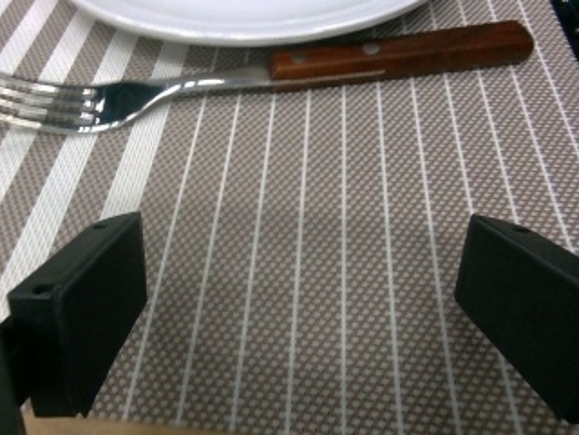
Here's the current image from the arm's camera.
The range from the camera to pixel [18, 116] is 13.7 cm.
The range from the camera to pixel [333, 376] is 9.7 cm.
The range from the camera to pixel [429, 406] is 9.4 cm.
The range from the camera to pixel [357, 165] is 12.9 cm.
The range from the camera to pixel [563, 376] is 6.7 cm.
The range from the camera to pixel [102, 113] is 13.6 cm.
